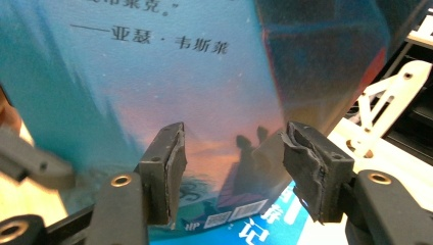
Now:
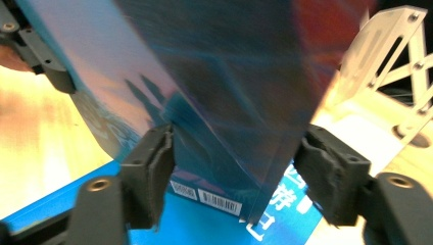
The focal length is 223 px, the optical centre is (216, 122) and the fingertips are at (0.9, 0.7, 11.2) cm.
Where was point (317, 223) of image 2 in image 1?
[301, 231]
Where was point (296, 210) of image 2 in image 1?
[285, 222]
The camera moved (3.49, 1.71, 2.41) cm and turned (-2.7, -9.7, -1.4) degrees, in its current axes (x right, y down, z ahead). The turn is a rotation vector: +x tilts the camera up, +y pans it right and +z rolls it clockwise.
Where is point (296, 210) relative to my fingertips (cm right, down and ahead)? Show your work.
Match in image 1: (285, 222)
Lens distortion: small
Without the rotation = (285, 222) rotated by (2.7, 9.7, 1.4) degrees = (325, 218)
Parallax in x = 325 − 296 = 29 px
Pixels from centre = 325 − 216 = 109 px
Depth = (focal length × move right − pixels from centre × move ahead) / parallax = (223 × 3.49 − 109 × 2.41) / 29 = (778.27 − 262.69) / 29 = 515.58 / 29 = 17.8 cm
Right of the camera = (x − centre x) × depth / focal length = (296 − 216) × 17.8 / 223 = 6.4 cm
Down from the camera = (y − centre y) × depth / focal length = (210 − 122) × 17.8 / 223 = 7.0 cm
From the fingertips = (right, down, depth) − fingertips = (6.4, 7.0, 17.8) − (0.9, 0.7, 11.2) = (5.5, 6.3, 6.6) cm
Between the fingers? no
